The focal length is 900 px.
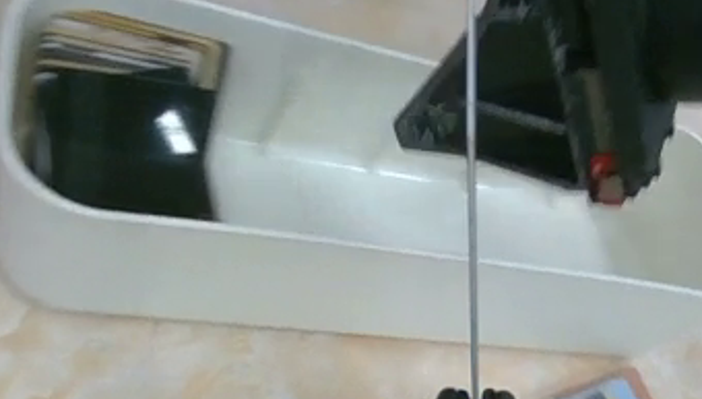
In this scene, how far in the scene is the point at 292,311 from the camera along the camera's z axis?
1.225 ft

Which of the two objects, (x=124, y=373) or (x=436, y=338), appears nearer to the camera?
(x=124, y=373)

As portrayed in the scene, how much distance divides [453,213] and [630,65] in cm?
23.7

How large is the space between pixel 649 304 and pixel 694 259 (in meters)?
0.075

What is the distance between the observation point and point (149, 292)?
34.6 centimetres

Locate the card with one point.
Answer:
[473, 176]

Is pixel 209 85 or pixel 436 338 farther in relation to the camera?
pixel 436 338

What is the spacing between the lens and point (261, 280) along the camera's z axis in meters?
0.344

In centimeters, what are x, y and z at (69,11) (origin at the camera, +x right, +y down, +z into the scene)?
(-10.1, -6.7, 35.2)

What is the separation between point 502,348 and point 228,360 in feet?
0.451

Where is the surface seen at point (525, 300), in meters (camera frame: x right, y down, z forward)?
(0.076, 0.044, 0.380)

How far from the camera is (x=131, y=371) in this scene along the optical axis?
1.167 ft

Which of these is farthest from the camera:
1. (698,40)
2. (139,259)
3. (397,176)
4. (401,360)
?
(397,176)

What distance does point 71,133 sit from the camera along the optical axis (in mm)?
336

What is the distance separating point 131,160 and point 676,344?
31.2 centimetres

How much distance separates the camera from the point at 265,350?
38.3 cm

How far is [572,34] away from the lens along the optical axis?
239 millimetres

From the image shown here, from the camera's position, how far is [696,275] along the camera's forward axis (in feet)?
1.465

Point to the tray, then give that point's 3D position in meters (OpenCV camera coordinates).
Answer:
(269,300), at (-0.031, 0.041, 0.360)
